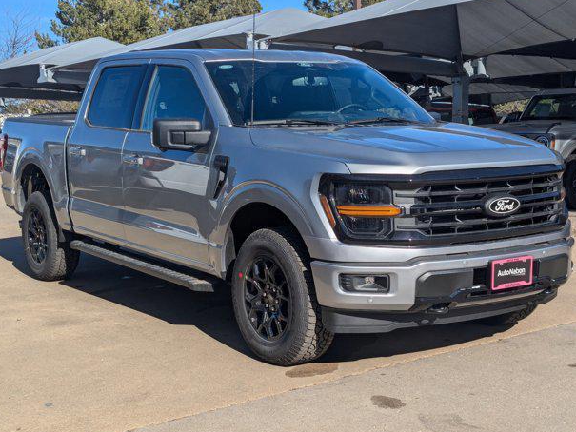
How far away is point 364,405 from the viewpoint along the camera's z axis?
173 inches

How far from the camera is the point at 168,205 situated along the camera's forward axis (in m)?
5.81

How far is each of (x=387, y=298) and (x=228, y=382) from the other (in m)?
1.02

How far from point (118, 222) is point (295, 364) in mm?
2071

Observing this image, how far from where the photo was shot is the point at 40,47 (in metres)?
53.2

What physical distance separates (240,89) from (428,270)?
196cm

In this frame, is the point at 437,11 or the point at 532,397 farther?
the point at 437,11

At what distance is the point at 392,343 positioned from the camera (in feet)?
18.4

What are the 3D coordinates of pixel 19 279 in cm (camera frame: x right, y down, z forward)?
(-245, 58, 787)

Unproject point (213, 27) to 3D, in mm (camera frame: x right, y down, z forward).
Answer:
(-1618, -4118, 18828)

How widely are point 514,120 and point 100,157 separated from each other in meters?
9.64

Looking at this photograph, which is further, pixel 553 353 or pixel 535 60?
pixel 535 60

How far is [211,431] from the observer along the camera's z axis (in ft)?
13.3

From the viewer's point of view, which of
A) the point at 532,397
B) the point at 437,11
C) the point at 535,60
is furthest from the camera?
the point at 535,60

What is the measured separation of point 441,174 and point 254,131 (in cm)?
126

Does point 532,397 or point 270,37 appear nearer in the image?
point 532,397

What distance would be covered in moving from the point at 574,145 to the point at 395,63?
19.4ft

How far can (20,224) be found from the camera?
8133mm

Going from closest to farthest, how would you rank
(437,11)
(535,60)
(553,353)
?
(553,353) → (437,11) → (535,60)

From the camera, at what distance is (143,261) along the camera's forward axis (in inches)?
254

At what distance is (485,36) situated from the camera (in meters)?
13.9

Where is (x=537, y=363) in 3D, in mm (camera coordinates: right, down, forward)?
(1472, 868, 5105)

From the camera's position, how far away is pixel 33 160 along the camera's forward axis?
767cm
